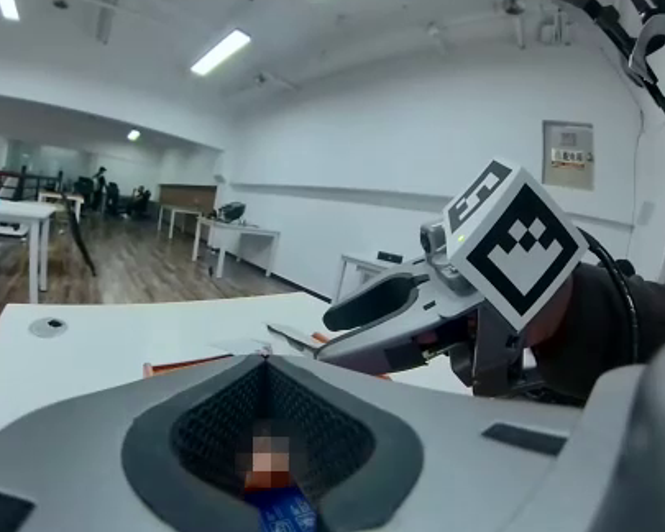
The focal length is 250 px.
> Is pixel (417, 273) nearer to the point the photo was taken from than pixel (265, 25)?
Yes
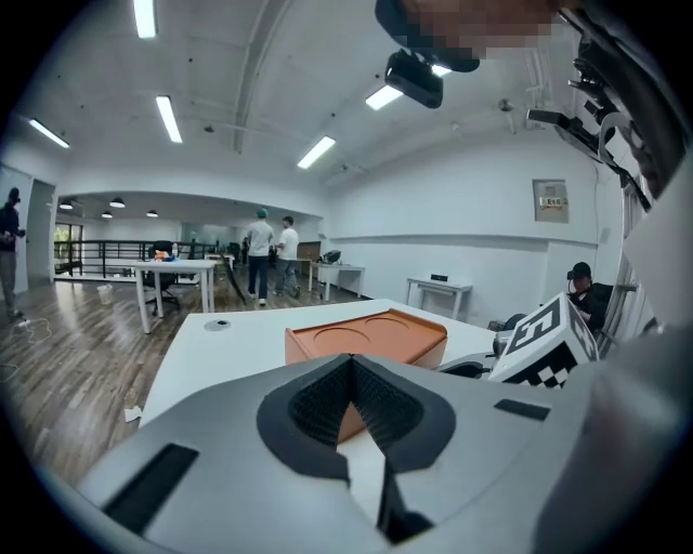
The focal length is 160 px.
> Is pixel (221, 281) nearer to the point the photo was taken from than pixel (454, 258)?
No
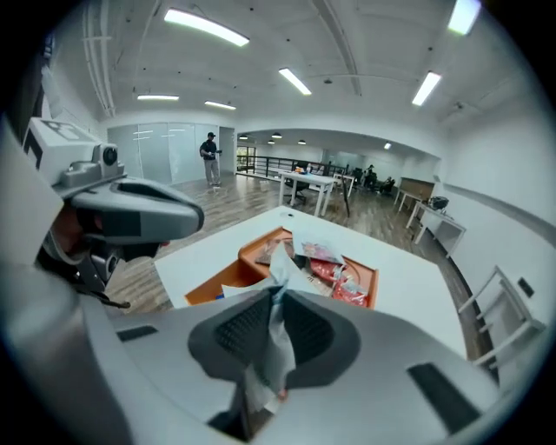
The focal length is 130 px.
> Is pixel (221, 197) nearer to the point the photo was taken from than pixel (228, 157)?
Yes
